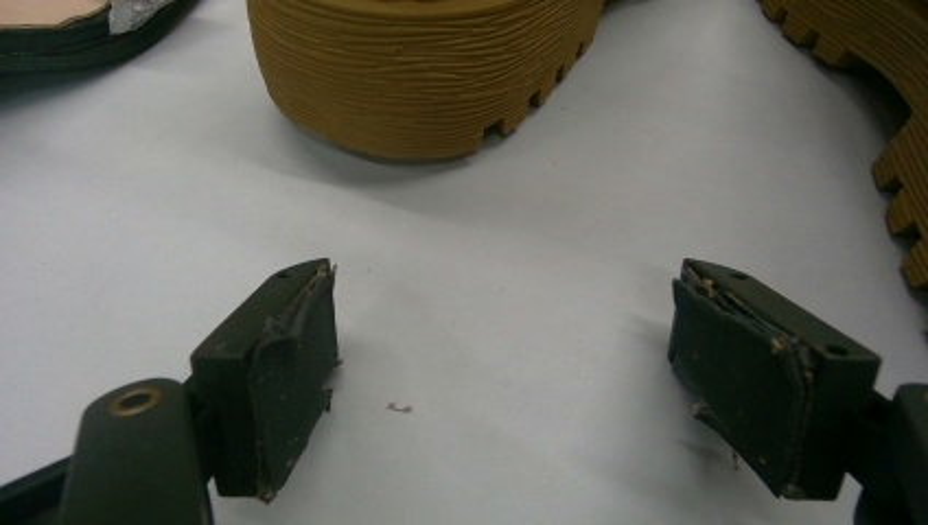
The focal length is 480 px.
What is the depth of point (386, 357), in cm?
10.6
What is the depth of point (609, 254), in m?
0.122
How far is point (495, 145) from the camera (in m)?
0.145
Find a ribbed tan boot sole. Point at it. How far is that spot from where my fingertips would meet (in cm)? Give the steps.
Where the fingertips would meet: pixel (500, 289), depth ≈ 11.2 cm
Ribbed tan boot sole: pixel (401, 75), depth ≈ 11.4 cm
Ahead = object depth − fingertip depth = 11.4 − 11.2 = 0.2 cm
Right of the fingertips ≈ -2.4 cm
Down from the fingertips ≈ -5.1 cm
Distance = √(ahead² + right² + down²) = √(0.2² + (-2.4)² + (-5.1)²) = 5.6 cm
